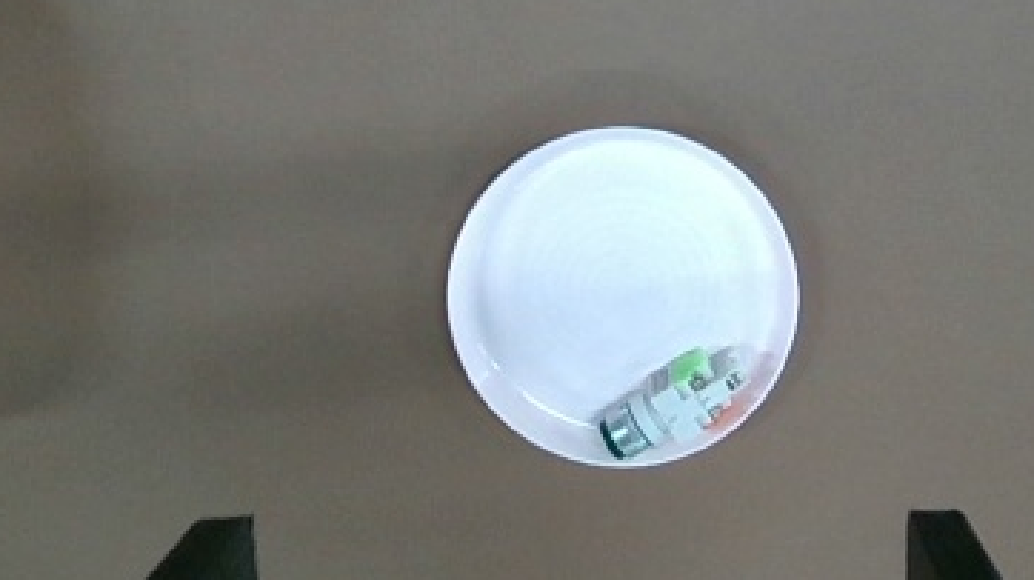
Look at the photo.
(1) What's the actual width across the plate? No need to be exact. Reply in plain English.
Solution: 19 cm wide.
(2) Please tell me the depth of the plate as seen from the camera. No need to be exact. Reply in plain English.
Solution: Estimated at 59 cm.
